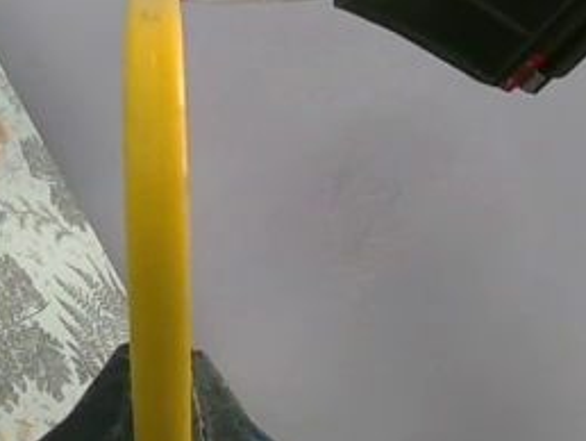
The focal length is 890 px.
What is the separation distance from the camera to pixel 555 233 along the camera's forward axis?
2.365 ft

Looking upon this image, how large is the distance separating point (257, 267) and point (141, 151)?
0.669 metres

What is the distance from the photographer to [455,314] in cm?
73.3

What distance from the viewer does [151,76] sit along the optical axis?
85 millimetres

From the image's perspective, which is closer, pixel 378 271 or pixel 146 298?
pixel 146 298

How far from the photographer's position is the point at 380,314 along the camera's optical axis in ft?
2.431

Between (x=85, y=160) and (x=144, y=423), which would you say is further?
(x=85, y=160)

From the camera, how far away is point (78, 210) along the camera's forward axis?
28.75 inches

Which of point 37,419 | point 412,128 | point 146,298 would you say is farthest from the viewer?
point 412,128

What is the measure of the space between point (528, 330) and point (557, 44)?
408mm

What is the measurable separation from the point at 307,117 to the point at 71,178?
0.209 m

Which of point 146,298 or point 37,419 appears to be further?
point 37,419

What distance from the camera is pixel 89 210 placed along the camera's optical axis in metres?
0.758

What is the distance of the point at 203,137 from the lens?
751mm

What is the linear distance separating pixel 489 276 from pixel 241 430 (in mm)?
647

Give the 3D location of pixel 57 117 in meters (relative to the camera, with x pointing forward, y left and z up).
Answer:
(0.759, 0.204, 0.090)

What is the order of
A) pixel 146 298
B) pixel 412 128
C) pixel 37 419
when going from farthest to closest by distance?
pixel 412 128
pixel 37 419
pixel 146 298

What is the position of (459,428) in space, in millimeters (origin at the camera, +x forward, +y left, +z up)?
(735, -133, -168)

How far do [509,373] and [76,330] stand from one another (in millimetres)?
346

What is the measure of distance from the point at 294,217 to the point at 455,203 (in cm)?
12.8

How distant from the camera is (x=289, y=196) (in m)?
0.746

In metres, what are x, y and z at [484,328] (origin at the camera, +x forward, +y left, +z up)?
(0.731, -0.151, -0.086)

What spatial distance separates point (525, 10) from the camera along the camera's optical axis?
1.125 ft
